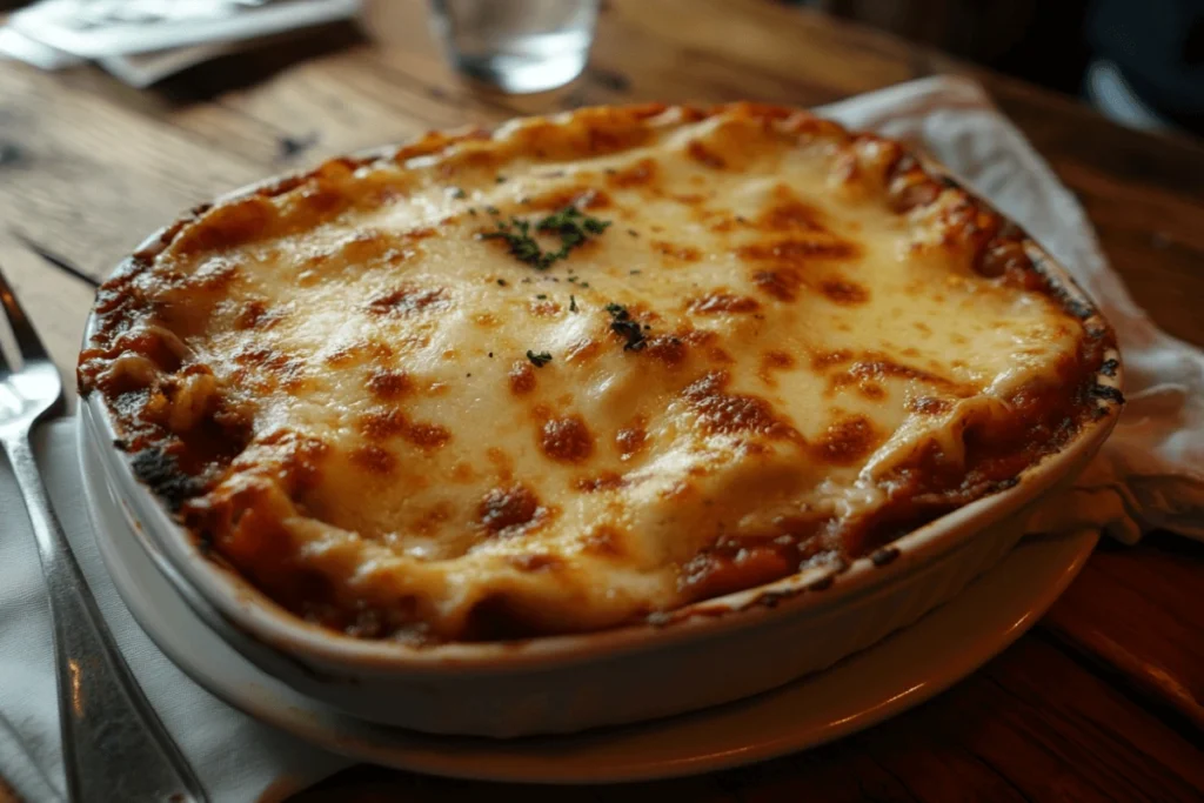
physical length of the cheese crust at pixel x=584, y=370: 27.2 centimeters.
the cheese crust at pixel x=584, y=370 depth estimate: 40.9 centimeters.
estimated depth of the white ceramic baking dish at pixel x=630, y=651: 33.2 centimeters.
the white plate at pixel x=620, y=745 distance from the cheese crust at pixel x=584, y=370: 10.4 centimeters.
